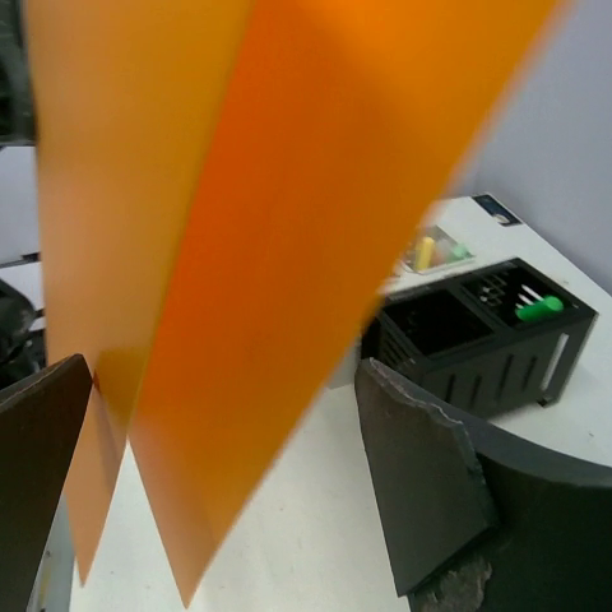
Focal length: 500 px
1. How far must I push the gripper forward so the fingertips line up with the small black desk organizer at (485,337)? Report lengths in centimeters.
Still 18.8 centimeters.
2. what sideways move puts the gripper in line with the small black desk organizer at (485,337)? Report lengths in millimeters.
Looks like 225 millimeters right.
